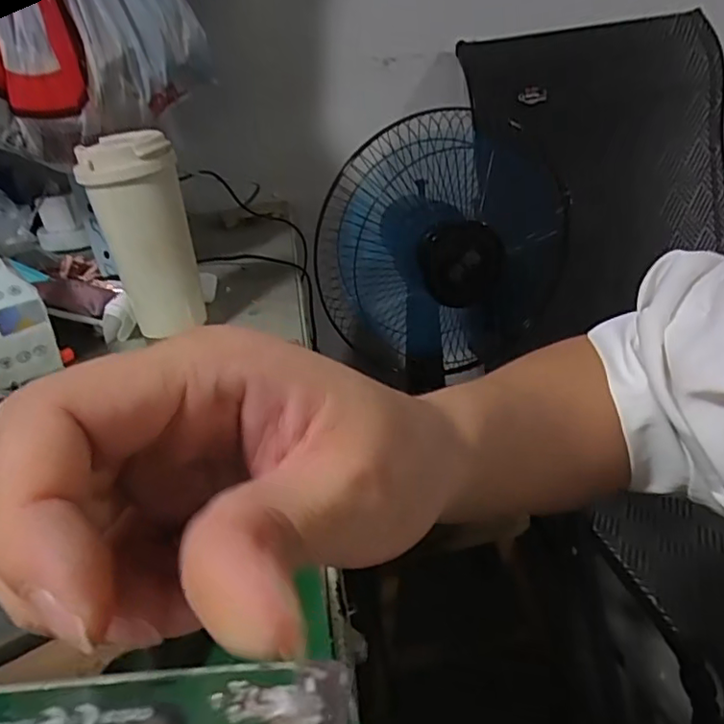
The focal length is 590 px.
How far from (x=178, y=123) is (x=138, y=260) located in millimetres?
597

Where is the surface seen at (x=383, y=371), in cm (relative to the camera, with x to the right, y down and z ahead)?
(2.9, 1.2, 78.6)

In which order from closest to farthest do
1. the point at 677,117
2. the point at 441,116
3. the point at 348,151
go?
the point at 441,116, the point at 677,117, the point at 348,151

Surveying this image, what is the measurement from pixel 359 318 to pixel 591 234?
593 mm

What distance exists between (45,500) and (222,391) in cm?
3.9

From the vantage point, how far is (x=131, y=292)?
0.56m

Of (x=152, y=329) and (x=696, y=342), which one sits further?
(x=152, y=329)

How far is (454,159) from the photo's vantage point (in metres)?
0.68

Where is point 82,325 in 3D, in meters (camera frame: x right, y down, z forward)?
(-0.287, -0.038, 0.608)

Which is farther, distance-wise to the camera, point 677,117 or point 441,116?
point 677,117

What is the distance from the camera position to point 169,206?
530mm

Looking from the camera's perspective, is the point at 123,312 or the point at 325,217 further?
the point at 325,217

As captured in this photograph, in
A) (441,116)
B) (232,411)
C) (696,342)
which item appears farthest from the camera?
(441,116)

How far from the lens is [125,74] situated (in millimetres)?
585

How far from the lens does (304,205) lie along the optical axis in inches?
61.38

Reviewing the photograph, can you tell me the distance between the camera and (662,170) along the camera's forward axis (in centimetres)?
105.1

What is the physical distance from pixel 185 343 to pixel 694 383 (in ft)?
0.69

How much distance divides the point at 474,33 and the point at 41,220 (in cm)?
77.9

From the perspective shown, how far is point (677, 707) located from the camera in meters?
1.01

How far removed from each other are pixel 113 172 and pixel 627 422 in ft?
1.46

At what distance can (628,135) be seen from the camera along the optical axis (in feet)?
3.38

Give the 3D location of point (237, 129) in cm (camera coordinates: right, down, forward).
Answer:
(-30.1, -56.4, 143.8)

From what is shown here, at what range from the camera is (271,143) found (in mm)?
1444
